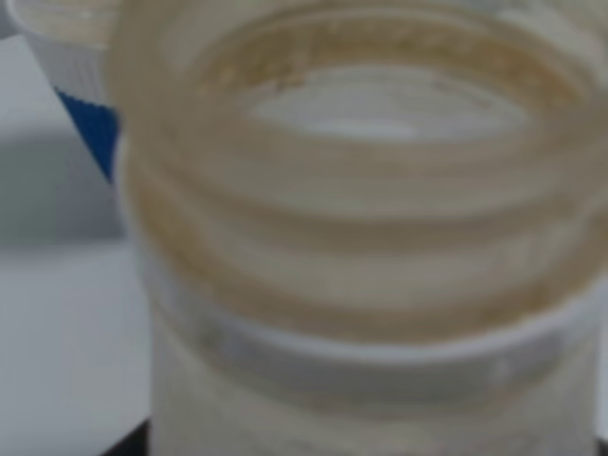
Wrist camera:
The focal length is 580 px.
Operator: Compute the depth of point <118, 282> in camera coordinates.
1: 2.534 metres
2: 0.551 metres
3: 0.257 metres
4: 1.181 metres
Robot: 3
